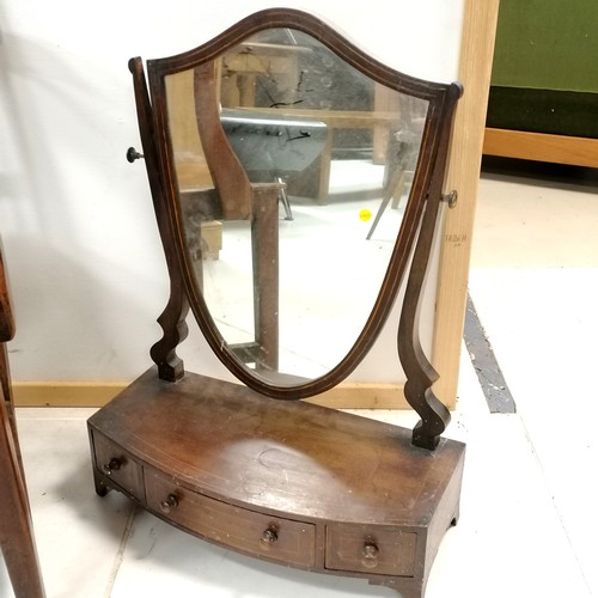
| the mirror side support near (168, 242) size along longest axis | 1.3 feet |
| true length of the mirror glass | 1.3 feet |
